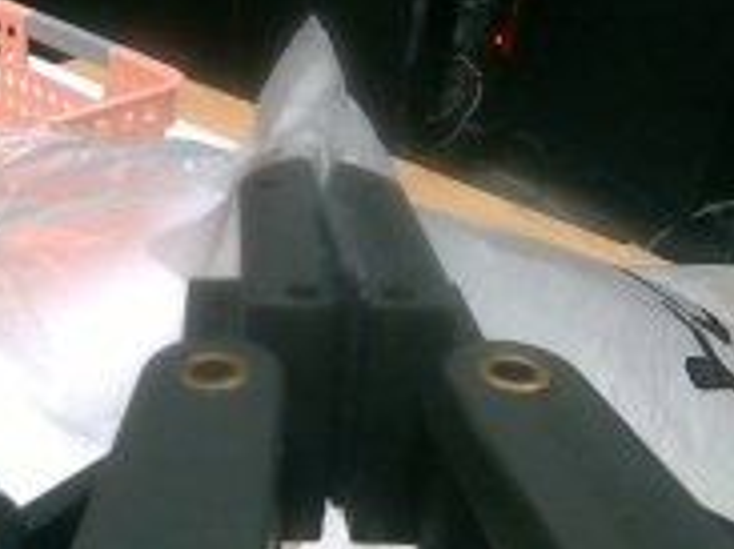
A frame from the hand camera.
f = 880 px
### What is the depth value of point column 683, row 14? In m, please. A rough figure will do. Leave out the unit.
1.8

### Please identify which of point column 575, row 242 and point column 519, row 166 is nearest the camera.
point column 575, row 242

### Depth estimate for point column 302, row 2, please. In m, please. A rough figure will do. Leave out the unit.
1.7

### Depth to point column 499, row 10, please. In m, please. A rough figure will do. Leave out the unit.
2.1

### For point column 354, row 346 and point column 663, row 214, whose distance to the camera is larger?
point column 663, row 214

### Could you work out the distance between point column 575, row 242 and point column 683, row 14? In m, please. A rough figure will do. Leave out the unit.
1.4

